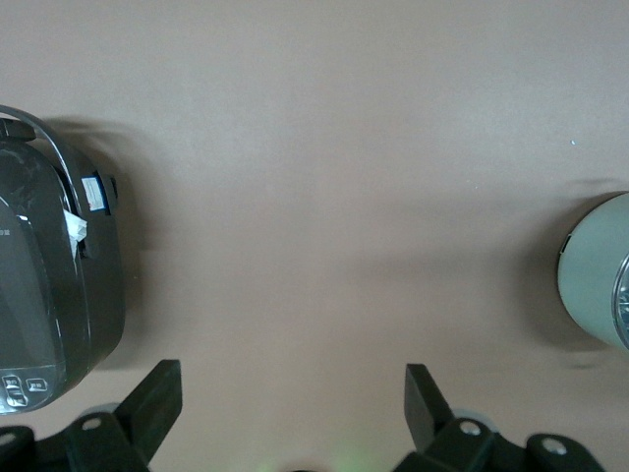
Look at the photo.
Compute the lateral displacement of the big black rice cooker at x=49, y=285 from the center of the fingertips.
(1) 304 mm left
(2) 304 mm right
(1)
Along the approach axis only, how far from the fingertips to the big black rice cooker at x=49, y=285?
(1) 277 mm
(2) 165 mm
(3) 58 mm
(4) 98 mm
(1)
